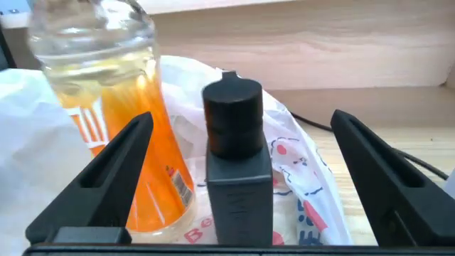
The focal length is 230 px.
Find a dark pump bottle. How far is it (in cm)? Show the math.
Pixel: (239, 163)
Opposite edges: (206, 161), (269, 158)
Apparent size = sqrt((269 - 206)**2 + (161 - 158)**2) = 63 px
True size ~ 3.4 cm
Depth = focal length * true size / apparent size = 230 * 3.4 / 63 = 12.4 cm
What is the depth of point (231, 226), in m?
0.130
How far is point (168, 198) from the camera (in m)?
0.171
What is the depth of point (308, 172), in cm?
19.3
